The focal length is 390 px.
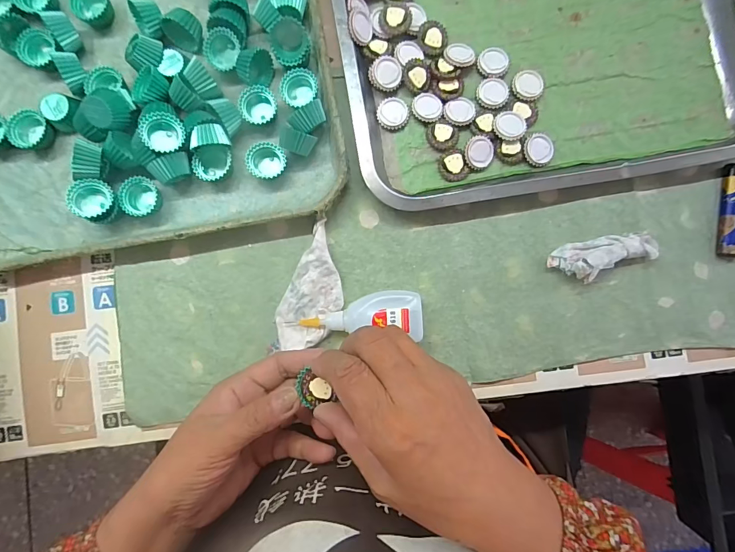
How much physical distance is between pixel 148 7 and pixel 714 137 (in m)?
0.496

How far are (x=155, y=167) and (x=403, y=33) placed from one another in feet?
0.788

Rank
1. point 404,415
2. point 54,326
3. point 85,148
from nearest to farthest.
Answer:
point 404,415 → point 85,148 → point 54,326

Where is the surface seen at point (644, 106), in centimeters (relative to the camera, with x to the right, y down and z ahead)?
(24.6, -15.1, 35.2)

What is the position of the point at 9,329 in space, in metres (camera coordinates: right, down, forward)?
(-0.310, 0.047, 0.342)

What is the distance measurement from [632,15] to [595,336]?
294 millimetres

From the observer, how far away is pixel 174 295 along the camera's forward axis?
0.344 m

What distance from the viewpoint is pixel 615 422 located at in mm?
1134

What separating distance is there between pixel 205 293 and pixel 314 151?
157 mm

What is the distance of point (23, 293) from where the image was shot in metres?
0.343

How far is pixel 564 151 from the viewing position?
349 millimetres

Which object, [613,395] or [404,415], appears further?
[613,395]

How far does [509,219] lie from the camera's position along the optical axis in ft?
1.147

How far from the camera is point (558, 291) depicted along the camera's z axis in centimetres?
34.6

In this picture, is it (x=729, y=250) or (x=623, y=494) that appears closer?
(x=729, y=250)

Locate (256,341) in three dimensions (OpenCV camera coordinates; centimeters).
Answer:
(-9.6, 5.7, 34.1)

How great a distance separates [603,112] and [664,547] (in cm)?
132.4

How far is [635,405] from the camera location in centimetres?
111.1

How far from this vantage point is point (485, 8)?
0.360 metres

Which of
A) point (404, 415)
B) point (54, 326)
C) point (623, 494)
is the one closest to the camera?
point (404, 415)

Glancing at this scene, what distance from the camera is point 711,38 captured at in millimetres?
352

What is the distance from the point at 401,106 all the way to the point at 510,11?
0.137 metres

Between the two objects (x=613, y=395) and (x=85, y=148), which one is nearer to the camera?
(x=85, y=148)
